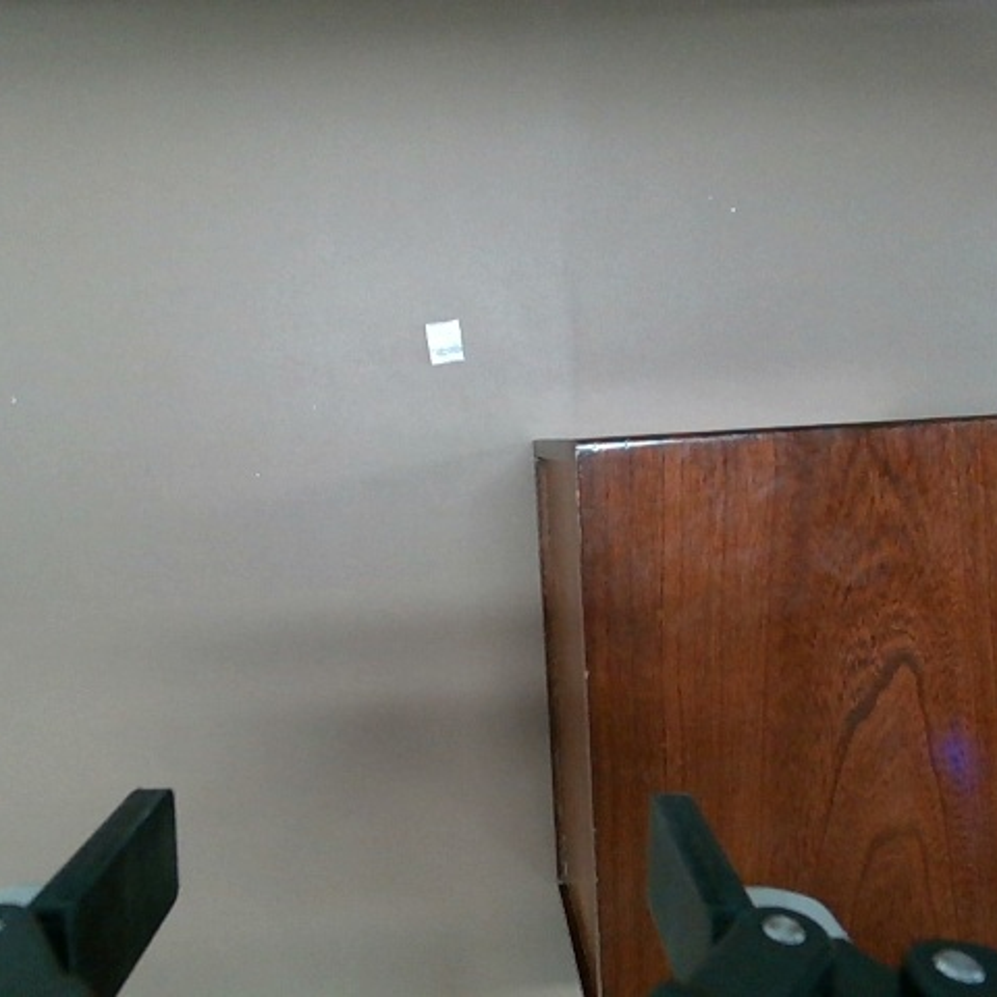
Input: Do we move right or left to line up with the box @ x=833, y=688? Tell me briefly.
Output: The box @ x=833, y=688? right.
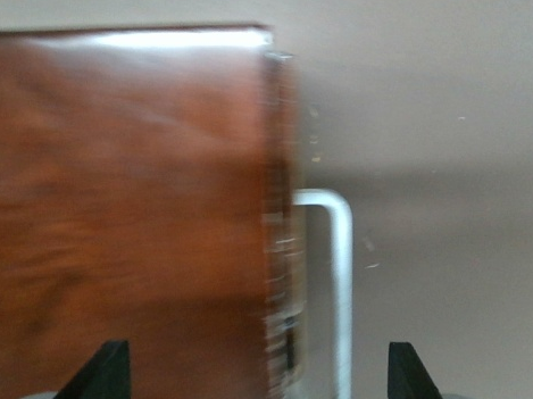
Input: Do we move right or left to line up with the handle @ x=341, y=306? Tell me briefly.
Output: The handle @ x=341, y=306? right.
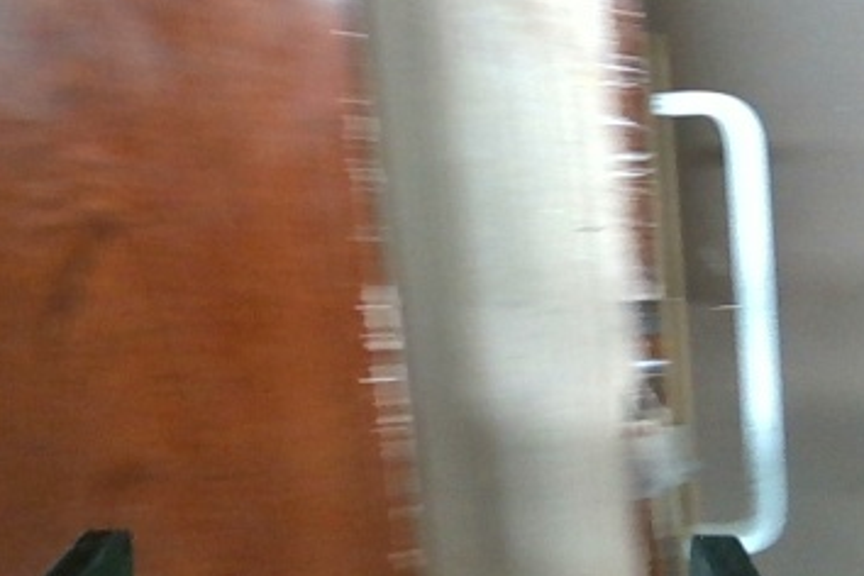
Input: Do we move right or left to line up with the drawer @ x=506, y=335? Tell me briefly.
Output: The drawer @ x=506, y=335? right.
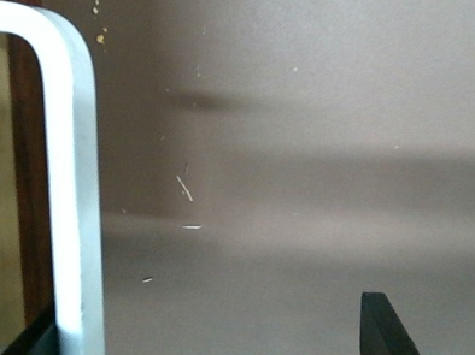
Input: Do we move right or left to line up with the handle @ x=72, y=195? Tell me briefly.
Output: The handle @ x=72, y=195? left.
